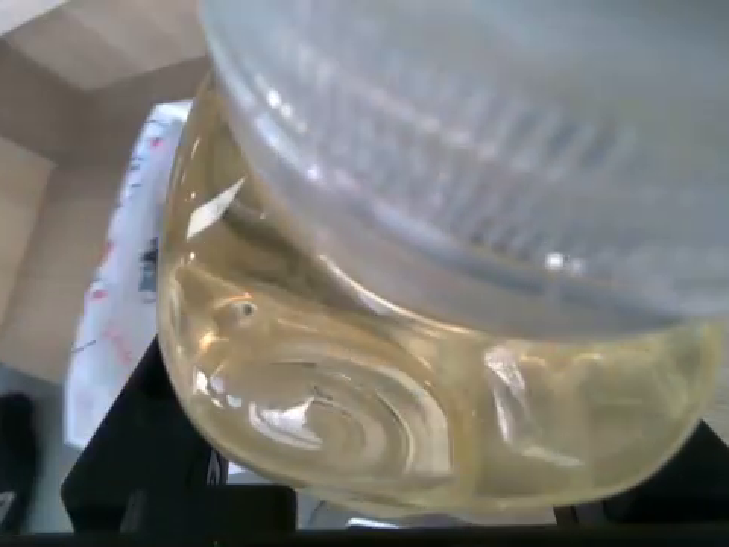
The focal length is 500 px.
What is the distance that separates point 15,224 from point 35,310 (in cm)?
19.3

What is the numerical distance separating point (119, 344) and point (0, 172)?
53.9 centimetres

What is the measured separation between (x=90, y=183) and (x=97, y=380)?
414 millimetres

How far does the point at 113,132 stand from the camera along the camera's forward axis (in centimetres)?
76.5

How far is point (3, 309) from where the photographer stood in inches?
29.81

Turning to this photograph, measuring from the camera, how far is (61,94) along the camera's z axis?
828 millimetres

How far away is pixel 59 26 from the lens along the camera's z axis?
2.275 feet

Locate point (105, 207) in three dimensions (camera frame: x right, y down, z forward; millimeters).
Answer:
(-370, -95, 682)

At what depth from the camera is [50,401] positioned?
1779 millimetres

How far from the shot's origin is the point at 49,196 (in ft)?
2.586

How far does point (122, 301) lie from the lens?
0.443m

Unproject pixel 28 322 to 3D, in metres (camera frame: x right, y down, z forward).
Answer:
(-0.491, 0.072, 0.686)

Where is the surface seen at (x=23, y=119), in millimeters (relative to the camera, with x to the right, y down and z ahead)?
(-565, -256, 776)

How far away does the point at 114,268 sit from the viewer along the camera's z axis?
452mm

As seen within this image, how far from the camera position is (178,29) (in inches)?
25.22

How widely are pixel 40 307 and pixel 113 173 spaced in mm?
221

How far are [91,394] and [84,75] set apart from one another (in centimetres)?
63.7
